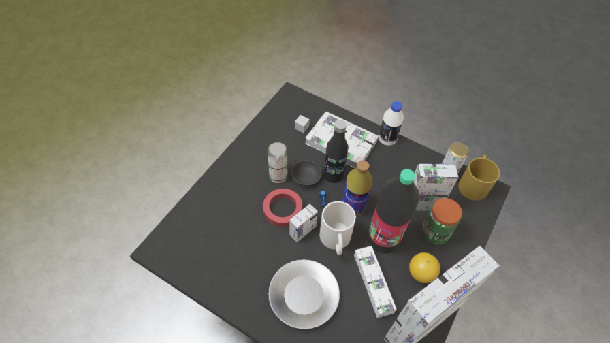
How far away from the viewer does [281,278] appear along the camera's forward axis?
1.162 meters

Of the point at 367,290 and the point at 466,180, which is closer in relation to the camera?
the point at 367,290

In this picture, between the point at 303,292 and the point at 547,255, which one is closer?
the point at 303,292

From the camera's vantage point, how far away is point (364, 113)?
231.3 cm

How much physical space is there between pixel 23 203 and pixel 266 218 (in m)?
1.306

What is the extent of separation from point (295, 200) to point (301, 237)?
10.9 cm

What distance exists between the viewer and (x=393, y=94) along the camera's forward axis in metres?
2.396

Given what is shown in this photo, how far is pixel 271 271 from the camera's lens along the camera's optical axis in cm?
118.5

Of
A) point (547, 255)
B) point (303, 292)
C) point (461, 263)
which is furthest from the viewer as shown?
point (547, 255)

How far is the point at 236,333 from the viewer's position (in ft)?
5.550

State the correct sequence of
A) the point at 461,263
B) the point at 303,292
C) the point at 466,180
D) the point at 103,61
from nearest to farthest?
the point at 461,263, the point at 303,292, the point at 466,180, the point at 103,61

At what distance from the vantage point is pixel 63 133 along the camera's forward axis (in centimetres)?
218.9

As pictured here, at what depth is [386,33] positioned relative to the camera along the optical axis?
8.756 ft

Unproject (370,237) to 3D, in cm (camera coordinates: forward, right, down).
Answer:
(121.2, 17.2, 17.3)

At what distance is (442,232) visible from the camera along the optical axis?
1177 mm

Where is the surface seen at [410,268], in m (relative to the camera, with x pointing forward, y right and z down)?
(1.163, 0.266, 0.245)

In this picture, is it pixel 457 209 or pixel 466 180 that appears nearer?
pixel 457 209

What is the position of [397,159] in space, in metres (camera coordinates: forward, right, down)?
(1.397, 0.283, -0.036)

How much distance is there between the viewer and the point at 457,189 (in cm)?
134.3

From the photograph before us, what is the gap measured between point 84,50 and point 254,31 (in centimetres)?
94.1

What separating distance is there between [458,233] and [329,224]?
35.6 cm

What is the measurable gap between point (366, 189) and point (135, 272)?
110.5 centimetres

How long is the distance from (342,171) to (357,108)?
1.085 meters
